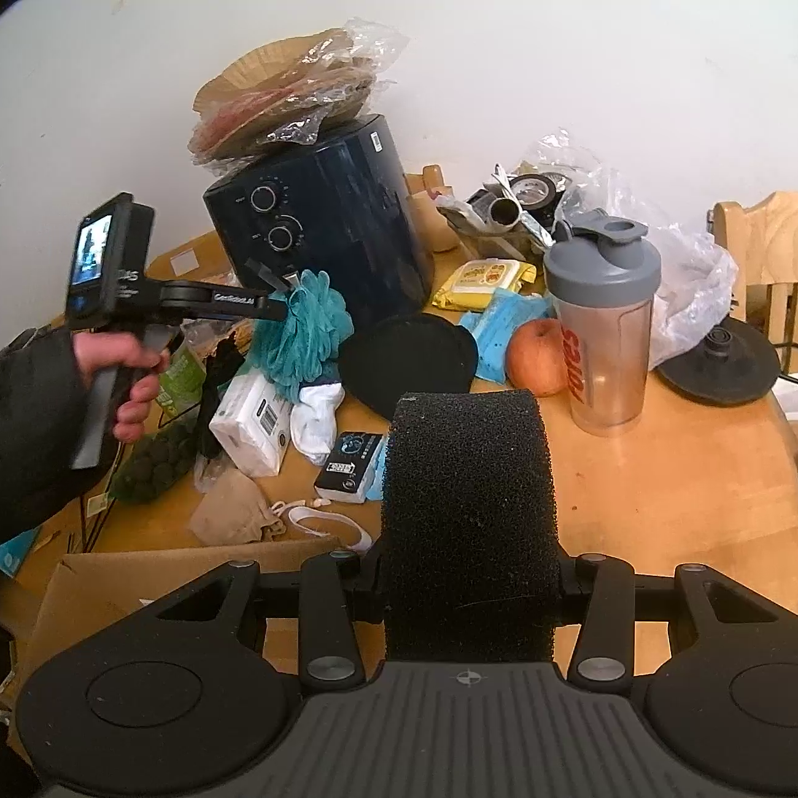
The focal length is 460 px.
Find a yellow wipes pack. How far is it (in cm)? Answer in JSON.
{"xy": [468, 289], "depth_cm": 59.4}
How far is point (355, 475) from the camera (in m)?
0.420
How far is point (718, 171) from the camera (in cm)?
72.8
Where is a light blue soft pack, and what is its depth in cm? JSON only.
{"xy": [492, 328], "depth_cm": 51.6}
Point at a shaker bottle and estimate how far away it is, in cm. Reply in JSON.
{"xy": [601, 267], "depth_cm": 29.6}
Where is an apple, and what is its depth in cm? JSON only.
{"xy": [533, 358], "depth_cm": 44.2}
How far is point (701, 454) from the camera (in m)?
0.379
